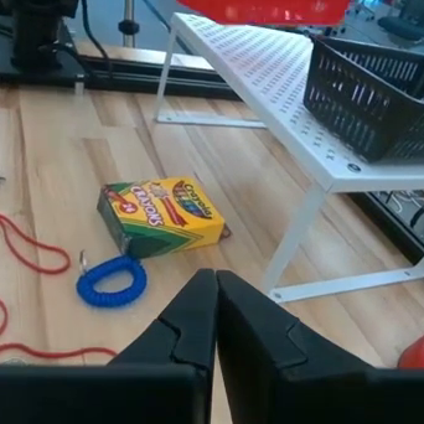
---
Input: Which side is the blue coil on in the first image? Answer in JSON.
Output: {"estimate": "left"}
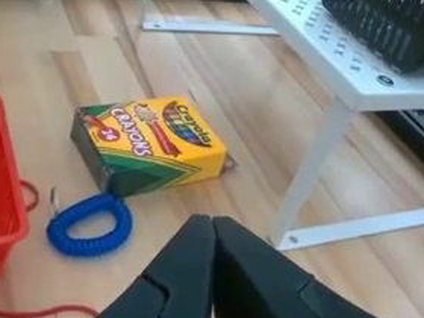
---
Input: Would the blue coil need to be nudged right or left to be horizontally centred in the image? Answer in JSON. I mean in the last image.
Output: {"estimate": "right"}
